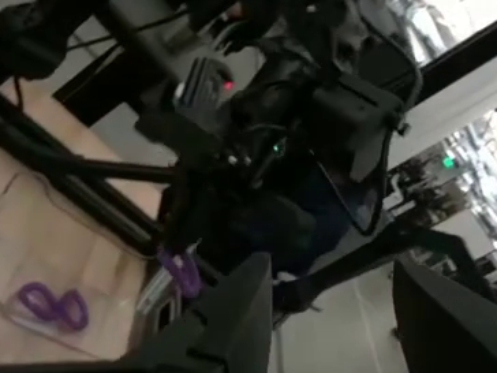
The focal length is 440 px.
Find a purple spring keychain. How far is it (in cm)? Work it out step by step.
Position in the image: (53, 309)
Opposite edges: (16, 293), (87, 313)
Span in the image = √((87 − 16)² + (313 − 293)²) = 74 px
Physical span ≈ 9.1 cm
Depth = focal length × physical span / span in the image = 440 × 9.1 / 74 = 54.1 cm
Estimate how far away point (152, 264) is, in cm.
75.9
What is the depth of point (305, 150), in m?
0.37
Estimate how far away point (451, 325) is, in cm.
7.5
